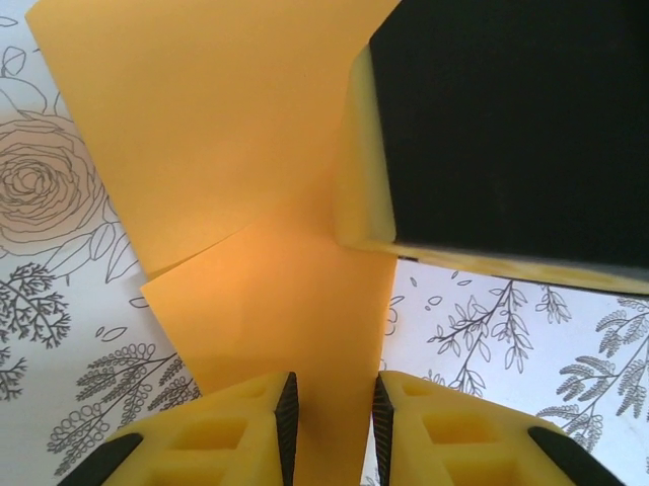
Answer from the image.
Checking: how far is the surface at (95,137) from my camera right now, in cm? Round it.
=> 12
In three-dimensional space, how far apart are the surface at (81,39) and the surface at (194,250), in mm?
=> 78
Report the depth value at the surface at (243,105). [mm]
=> 125
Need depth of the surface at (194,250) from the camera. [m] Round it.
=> 0.11
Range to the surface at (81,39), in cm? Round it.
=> 12
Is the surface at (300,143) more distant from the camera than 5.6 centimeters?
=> Yes.
